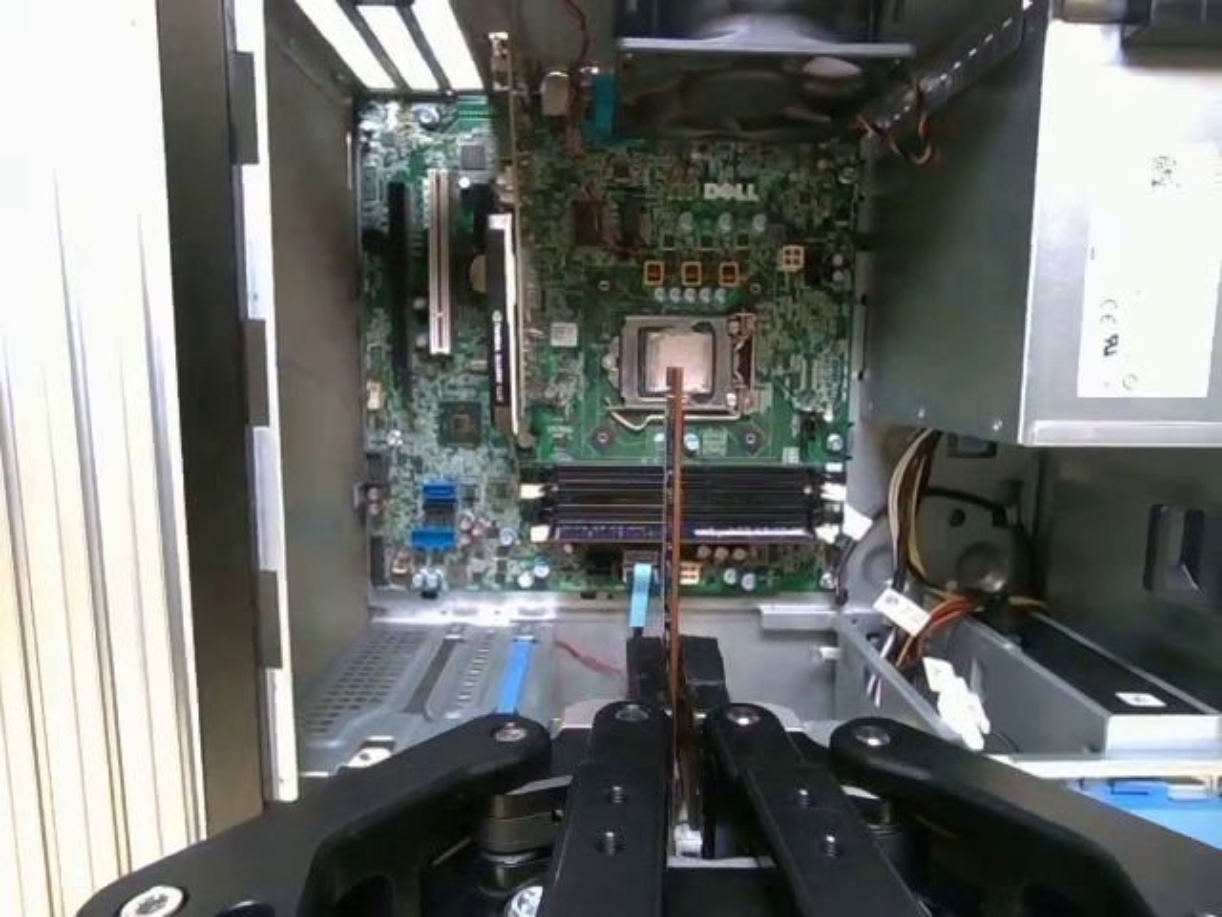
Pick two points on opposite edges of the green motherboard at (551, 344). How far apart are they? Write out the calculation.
Physical size: about 24.4 cm
Edge pixels: (365, 344), (850, 344)
Apparent size = 850 - 365 = 485 px
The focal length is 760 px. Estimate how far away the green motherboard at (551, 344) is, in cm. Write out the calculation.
Distance = focal length * physical size / apparent size = 760 * 24.4 / 485 = 38.2 cm
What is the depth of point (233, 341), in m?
0.223
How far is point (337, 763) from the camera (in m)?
0.256
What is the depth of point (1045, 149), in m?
0.232
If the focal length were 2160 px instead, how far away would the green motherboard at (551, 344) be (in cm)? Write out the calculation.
Distance = focal length * physical size / apparent size = 2160 * 24.4 / 485 = 108.7 cm
